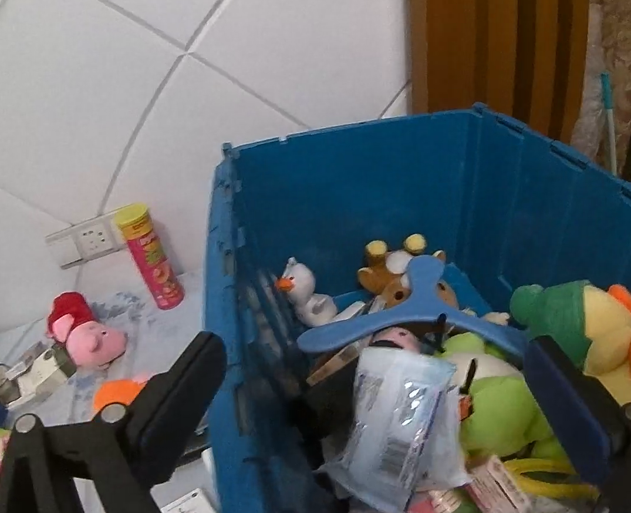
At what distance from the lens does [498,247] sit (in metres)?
0.51

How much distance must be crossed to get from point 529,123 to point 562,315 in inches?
25.32

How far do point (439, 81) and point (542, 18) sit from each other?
29.9 cm

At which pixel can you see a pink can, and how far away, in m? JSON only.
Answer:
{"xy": [151, 257], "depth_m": 0.609}

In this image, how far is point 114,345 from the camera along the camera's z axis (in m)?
0.57

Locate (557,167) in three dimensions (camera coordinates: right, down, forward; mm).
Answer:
(287, -105, 351)

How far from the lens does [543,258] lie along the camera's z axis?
1.350 ft

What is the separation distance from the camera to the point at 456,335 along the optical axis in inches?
13.61

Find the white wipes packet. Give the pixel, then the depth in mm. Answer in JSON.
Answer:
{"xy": [404, 428], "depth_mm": 206}

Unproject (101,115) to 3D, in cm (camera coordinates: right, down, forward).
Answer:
(-41.2, -24.8, 55.5)

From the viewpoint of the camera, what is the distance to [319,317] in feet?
1.77

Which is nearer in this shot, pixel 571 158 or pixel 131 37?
pixel 571 158

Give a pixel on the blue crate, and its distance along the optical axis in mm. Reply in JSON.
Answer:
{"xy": [350, 141], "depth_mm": 499}

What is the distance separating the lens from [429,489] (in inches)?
8.04

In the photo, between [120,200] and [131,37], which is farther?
[120,200]

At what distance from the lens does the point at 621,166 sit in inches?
32.83

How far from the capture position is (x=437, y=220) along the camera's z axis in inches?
23.60

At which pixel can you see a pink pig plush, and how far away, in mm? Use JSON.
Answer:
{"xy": [85, 335], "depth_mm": 540}

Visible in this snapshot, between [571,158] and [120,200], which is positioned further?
[120,200]

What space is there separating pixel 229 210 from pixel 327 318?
0.28 meters

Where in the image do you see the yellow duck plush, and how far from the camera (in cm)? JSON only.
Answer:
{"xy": [625, 347], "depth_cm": 16.6}

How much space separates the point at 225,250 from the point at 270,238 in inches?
11.26

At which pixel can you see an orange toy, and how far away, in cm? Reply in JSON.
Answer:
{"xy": [113, 391], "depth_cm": 43.5}
